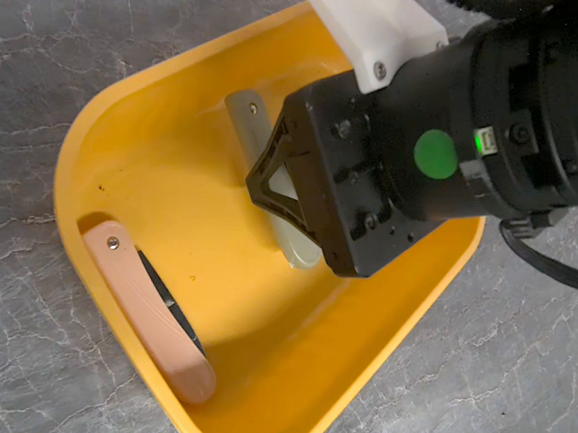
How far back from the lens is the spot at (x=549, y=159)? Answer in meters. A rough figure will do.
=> 0.13 metres.
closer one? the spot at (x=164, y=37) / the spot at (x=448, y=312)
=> The spot at (x=164, y=37).
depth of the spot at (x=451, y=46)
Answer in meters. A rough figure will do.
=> 0.16 metres.
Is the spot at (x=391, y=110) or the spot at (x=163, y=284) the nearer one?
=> The spot at (x=391, y=110).
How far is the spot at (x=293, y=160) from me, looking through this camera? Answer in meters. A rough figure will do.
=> 0.17 metres.
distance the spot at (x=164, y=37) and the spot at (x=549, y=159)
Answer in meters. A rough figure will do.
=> 0.21 metres.
